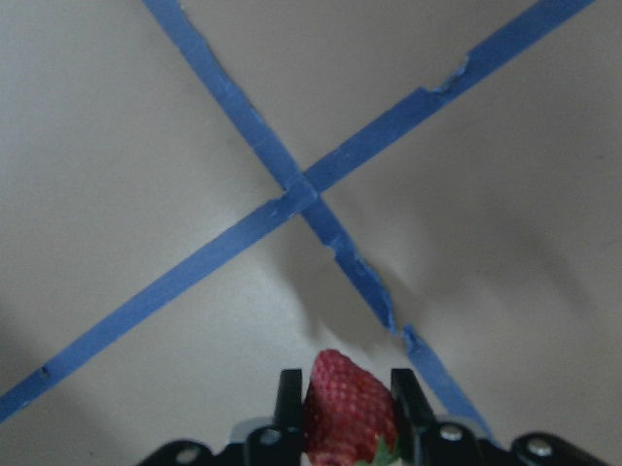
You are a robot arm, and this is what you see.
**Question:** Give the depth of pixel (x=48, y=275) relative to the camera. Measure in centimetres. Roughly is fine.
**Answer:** 18

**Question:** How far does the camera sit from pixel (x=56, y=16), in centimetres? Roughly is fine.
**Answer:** 15

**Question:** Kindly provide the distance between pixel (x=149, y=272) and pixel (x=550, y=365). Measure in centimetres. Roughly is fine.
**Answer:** 16

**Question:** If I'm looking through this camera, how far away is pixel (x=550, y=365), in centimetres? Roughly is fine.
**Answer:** 17

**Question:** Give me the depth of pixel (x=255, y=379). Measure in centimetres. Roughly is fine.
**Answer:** 18

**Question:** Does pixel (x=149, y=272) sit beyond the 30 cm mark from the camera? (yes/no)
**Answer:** no

